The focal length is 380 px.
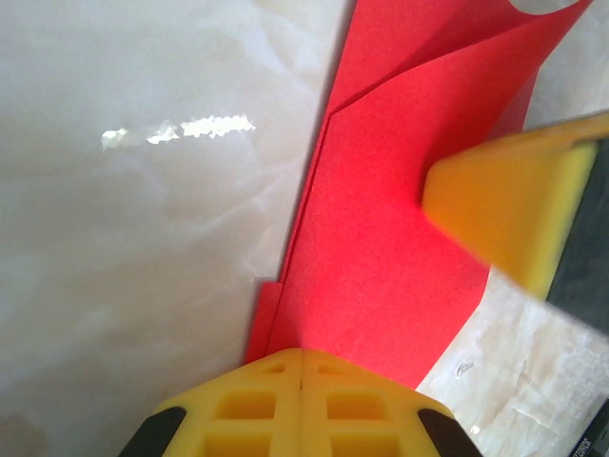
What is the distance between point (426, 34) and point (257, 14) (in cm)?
4.6

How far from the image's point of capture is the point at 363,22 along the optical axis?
80mm

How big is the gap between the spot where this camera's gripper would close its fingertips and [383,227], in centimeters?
4.2

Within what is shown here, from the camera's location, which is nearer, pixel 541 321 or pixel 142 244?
pixel 142 244

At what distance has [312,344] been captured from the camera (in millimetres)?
94

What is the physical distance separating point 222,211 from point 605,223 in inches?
2.82

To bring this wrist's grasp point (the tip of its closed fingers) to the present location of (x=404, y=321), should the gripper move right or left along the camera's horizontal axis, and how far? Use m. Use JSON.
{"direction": "right", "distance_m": 0.033}

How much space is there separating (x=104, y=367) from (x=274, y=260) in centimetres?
3.8

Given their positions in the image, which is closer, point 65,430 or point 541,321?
point 65,430

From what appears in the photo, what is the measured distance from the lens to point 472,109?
10.9cm

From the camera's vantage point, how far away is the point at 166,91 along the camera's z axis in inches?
2.40

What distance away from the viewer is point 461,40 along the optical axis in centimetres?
9.8

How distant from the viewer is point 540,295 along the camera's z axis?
2.97 inches

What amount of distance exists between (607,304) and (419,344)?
6.3 centimetres

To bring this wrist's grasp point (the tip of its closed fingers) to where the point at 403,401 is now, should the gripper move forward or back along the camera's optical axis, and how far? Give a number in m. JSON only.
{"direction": "back", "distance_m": 0.028}

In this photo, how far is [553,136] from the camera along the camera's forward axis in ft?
0.248

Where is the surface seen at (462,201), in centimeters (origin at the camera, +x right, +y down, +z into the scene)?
(4.0, -0.7, 9.1)

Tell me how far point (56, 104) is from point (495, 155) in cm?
8.5

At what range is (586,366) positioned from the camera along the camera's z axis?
299 millimetres

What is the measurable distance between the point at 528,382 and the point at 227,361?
20.8 centimetres

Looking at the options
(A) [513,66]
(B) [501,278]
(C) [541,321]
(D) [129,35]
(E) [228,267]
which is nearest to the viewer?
(D) [129,35]

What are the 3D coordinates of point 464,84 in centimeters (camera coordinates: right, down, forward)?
(4.6, -4.1, 10.3)

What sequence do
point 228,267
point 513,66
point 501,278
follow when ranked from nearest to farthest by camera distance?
1. point 228,267
2. point 513,66
3. point 501,278

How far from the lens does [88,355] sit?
0.064m

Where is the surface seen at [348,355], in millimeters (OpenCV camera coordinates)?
(14, 34, 103)

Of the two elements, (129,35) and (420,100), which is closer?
(129,35)

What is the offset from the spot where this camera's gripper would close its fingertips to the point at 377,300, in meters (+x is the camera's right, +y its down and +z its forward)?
(0.022, -0.015, 0.012)
